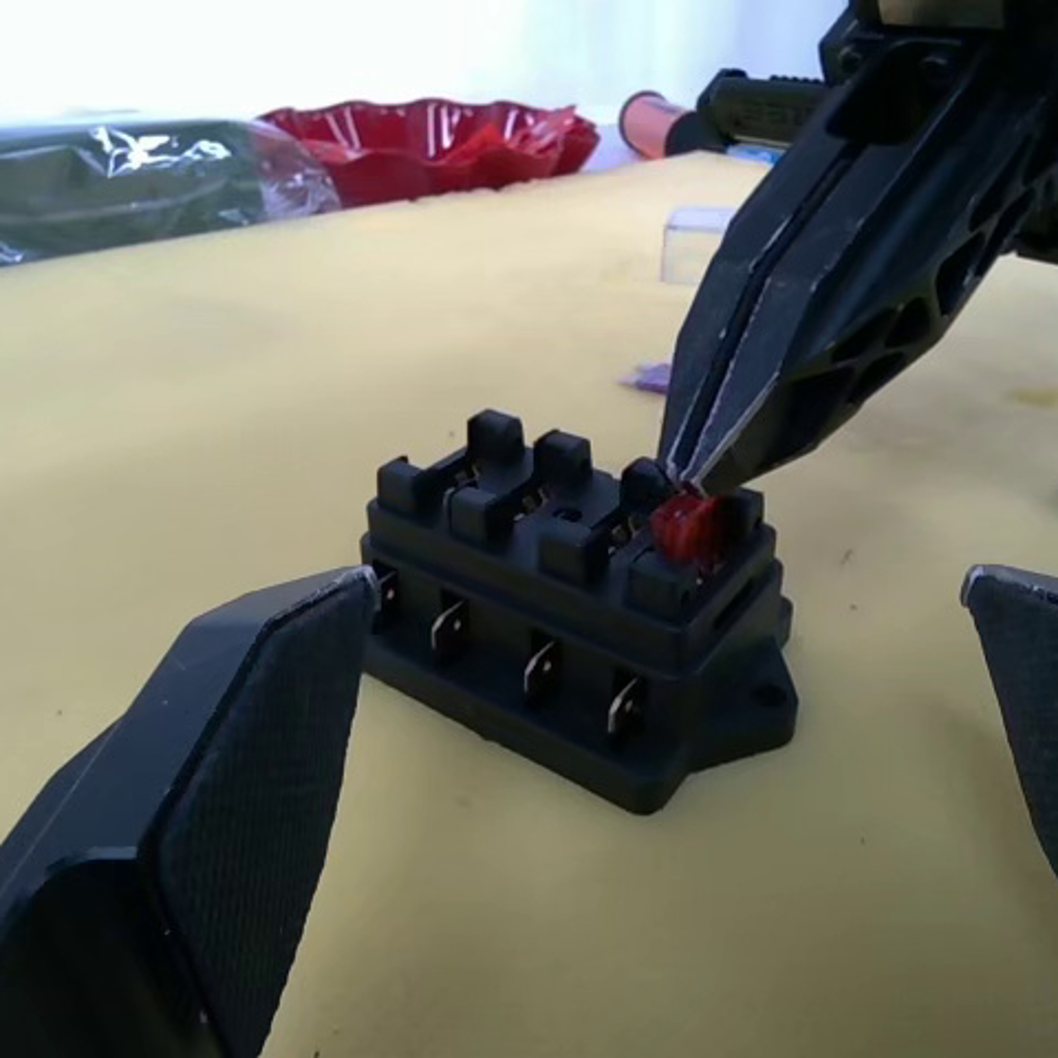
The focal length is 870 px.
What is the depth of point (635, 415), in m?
0.245
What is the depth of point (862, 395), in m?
0.123
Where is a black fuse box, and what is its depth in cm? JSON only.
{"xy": [622, 666], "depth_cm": 12.8}
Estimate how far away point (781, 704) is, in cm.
13.9
